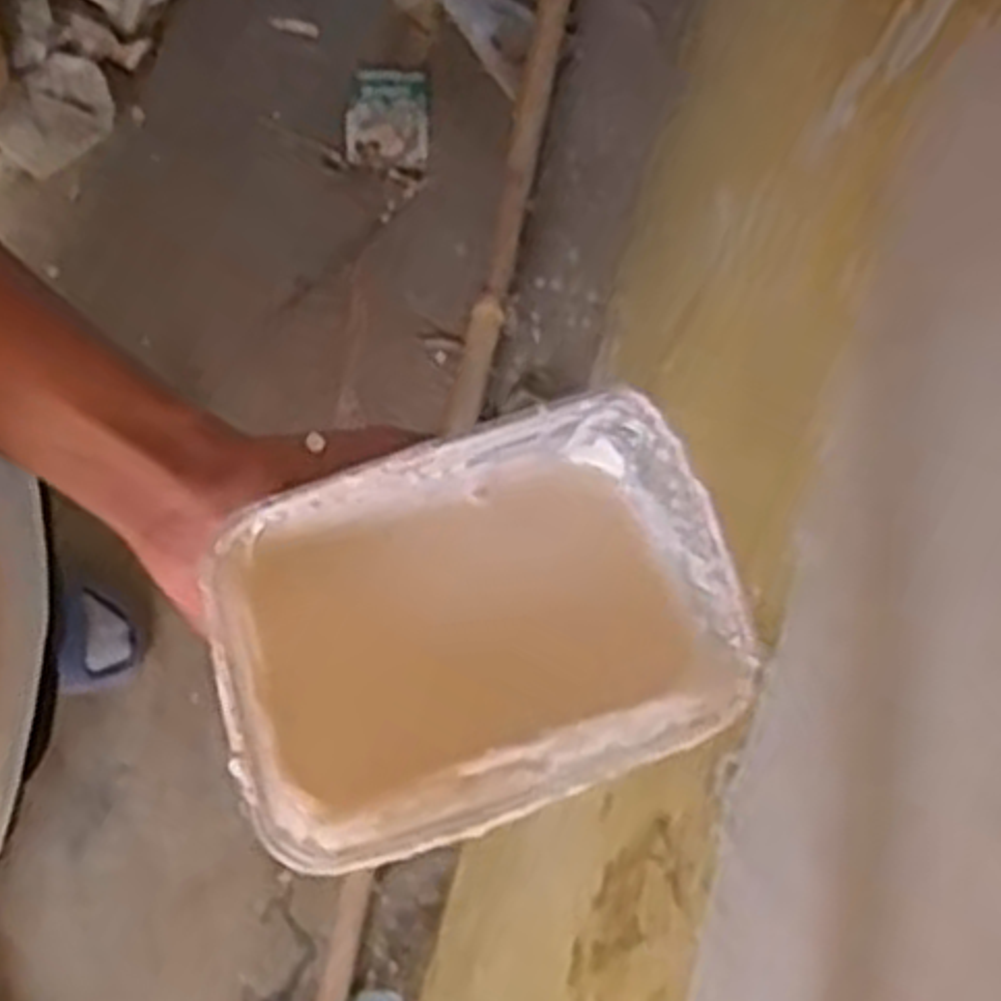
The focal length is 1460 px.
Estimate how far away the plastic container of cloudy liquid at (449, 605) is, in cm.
48.5
